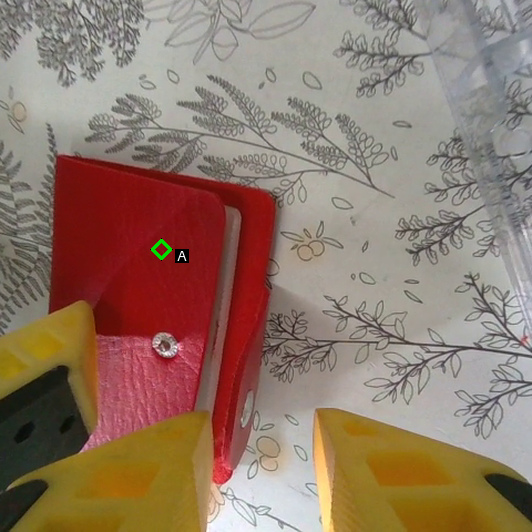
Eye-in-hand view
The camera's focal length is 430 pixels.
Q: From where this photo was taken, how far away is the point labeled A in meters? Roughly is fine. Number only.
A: 0.14
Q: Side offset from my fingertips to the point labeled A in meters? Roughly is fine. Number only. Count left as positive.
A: +0.03
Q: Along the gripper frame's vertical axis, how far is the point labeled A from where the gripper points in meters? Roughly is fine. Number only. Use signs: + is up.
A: +0.02
